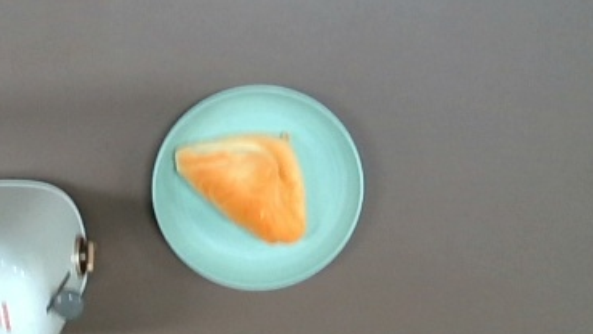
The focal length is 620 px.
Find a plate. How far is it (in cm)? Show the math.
Location: (219, 248)
Opposite edges: (153, 187), (362, 187)
Size in pixels = 362 - 153 = 209 px
True size: about 20.0 cm
Depth = focal length * true size / size in pixels = 620 * 20.0 / 209 = 59.3 cm
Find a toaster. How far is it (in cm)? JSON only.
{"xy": [15, 246], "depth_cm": 47.6}
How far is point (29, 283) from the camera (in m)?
0.472
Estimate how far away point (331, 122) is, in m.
0.581
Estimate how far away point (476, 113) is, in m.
0.594
